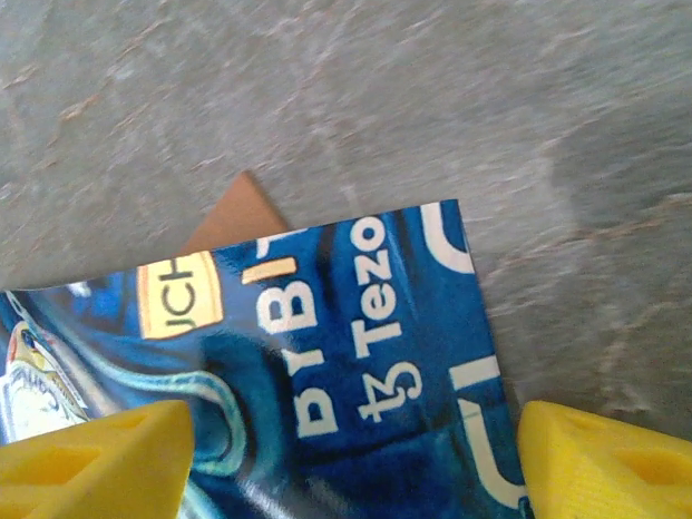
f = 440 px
Give the depth of point (496, 152) relative to the camera. Answer in cm.
8.8
distance from camera to point (243, 23) in cm?
11.4
Report the depth value at point (363, 174). Answer in cm.
10.4
What is the distance between the camera and point (688, 334) in cm?
7.6
Which is the more distant of point (200, 383) and point (647, 412)?
point (200, 383)
camera to point (348, 364) distance pls
Answer in cm.
9.9
